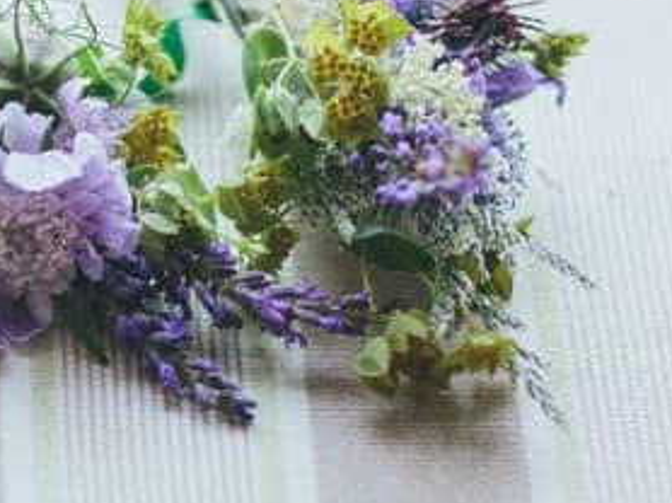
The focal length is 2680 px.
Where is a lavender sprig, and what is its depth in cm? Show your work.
Position in the image: (226, 305)
Endpoints: (107, 313), (366, 322)
Apparent size = √((366 - 107)² + (322 - 313)²) = 259 px
Real size ≈ 6.2 cm
Depth = focal length · real size / apparent size = 2680 · 6.2 / 259 = 64.2 cm
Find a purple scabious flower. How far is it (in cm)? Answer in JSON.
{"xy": [20, 221], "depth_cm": 61.6}
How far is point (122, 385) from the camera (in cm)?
63.8
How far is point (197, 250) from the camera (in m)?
0.64
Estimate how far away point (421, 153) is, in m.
0.62
